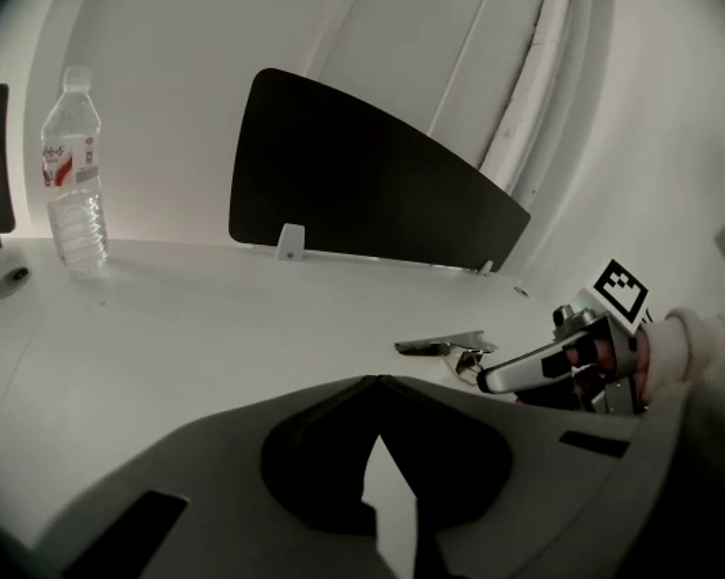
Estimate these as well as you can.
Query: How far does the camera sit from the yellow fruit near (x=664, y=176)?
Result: I can't tell, because I don't see any yellow fruit.
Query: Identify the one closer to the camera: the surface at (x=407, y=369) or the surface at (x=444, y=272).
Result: The surface at (x=407, y=369).
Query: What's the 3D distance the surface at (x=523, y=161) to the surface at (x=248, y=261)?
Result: 28.4 in.
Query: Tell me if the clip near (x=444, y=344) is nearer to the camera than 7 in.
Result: No.
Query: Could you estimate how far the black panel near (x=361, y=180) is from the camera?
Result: 11.5 in.
